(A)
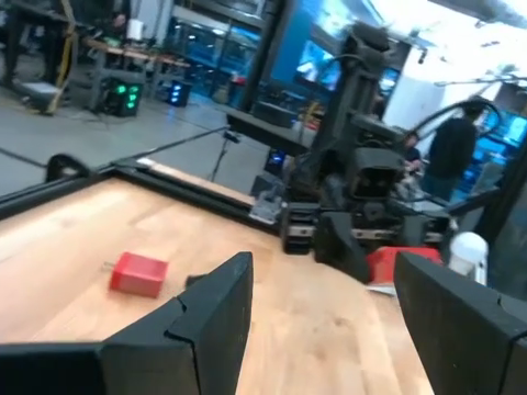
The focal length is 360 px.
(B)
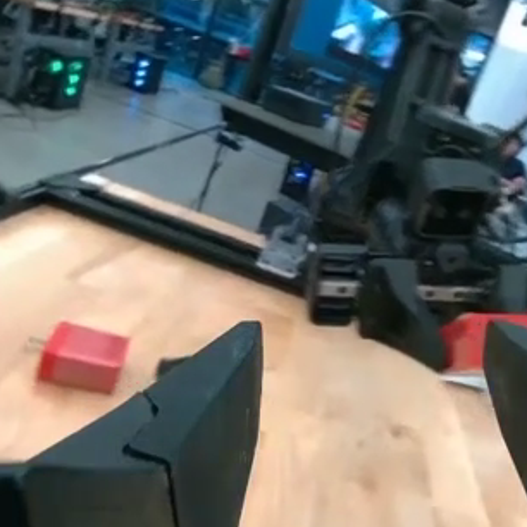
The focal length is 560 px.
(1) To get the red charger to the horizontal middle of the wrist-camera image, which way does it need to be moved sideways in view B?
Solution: right
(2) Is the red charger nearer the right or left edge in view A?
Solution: left
